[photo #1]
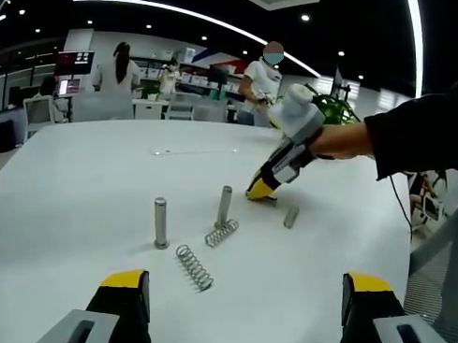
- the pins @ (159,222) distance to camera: 0.189 m.
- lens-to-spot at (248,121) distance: 1.676 m.
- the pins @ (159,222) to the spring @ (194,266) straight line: 0.057 m.
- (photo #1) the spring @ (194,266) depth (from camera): 0.184 m.
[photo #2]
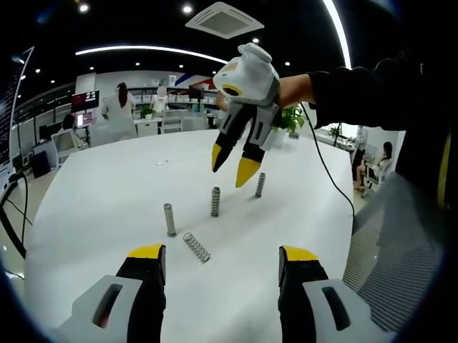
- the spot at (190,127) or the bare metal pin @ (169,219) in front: The bare metal pin @ (169,219).
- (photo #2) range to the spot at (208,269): 0.174 m.
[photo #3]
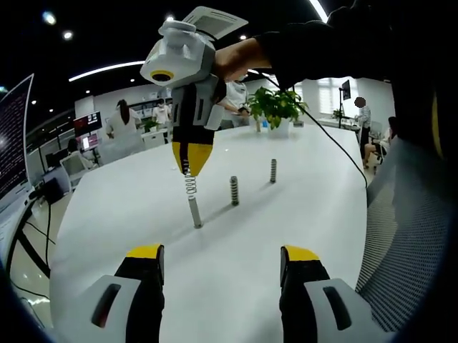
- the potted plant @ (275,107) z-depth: 0.785 m.
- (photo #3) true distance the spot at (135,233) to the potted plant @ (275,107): 0.890 m.
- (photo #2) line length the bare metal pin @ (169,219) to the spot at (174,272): 0.077 m.
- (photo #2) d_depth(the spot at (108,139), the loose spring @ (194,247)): 0.697 m.
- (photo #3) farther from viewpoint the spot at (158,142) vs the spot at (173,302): The spot at (158,142).
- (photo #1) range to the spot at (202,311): 0.136 m.
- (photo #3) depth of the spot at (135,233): 0.231 m.
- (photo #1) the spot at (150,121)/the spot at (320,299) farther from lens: The spot at (150,121).
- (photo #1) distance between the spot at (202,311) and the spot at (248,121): 1.645 m.
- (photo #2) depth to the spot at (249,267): 0.181 m.
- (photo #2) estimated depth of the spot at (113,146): 0.698 m.
